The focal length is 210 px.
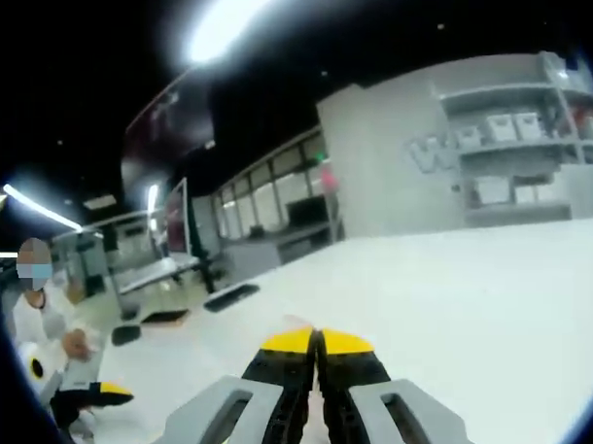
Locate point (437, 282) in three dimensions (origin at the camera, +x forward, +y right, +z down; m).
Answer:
(0.356, 0.304, 0.128)

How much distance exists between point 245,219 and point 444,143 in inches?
172.05

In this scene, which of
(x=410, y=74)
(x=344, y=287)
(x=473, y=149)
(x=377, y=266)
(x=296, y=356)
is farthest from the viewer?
(x=410, y=74)

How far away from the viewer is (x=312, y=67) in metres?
2.385

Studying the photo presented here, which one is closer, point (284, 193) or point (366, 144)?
point (366, 144)

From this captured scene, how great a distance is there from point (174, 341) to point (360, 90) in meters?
3.402

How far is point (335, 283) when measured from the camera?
531 millimetres

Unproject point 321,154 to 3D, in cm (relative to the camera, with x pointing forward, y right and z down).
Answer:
(347.5, 42.2, -118.1)

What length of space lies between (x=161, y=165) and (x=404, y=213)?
260.2 cm

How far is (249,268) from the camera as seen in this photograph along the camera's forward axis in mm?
2549

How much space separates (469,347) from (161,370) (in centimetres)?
46.3

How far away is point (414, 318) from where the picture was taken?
0.267 m

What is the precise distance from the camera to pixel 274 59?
2134mm

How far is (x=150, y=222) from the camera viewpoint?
382.8cm

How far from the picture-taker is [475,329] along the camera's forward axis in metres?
0.173

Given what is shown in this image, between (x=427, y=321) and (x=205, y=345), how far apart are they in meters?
0.392

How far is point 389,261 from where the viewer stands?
1.957 feet

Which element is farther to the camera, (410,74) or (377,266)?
(410,74)

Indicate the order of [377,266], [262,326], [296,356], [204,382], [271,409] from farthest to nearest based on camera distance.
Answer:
1. [377,266]
2. [262,326]
3. [204,382]
4. [296,356]
5. [271,409]

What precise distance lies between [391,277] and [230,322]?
1.313 feet

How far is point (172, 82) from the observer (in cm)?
52.1

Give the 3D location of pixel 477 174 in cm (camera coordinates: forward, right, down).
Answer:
(154.9, 194.0, -56.1)

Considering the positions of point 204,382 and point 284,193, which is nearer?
point 204,382
